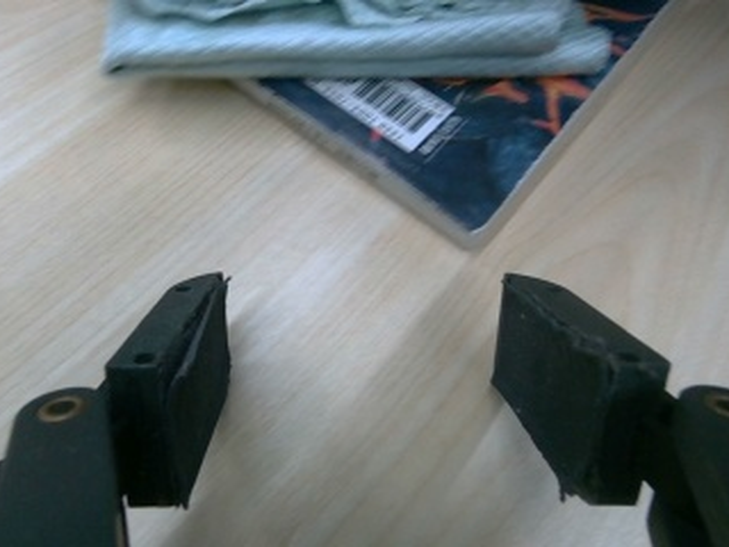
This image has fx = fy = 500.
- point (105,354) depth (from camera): 10 cm
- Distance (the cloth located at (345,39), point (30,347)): 11 cm
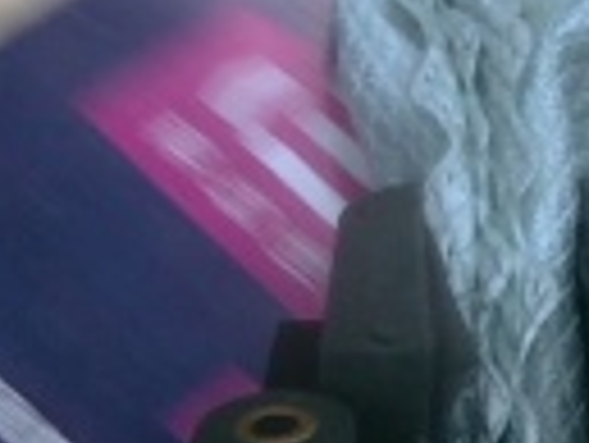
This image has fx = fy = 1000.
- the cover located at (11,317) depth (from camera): 12 cm
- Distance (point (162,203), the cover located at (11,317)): 2 cm
